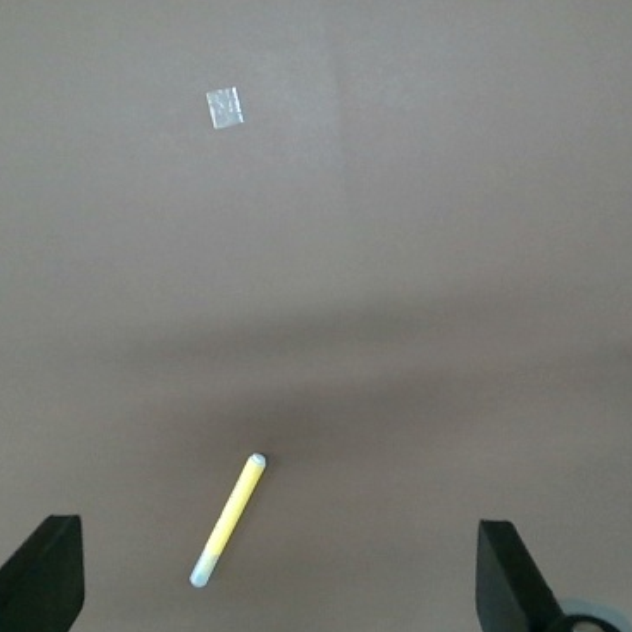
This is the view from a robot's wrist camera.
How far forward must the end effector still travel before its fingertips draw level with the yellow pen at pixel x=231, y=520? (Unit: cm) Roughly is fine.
40
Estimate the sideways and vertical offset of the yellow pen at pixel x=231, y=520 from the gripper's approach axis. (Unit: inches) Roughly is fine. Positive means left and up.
3, -7
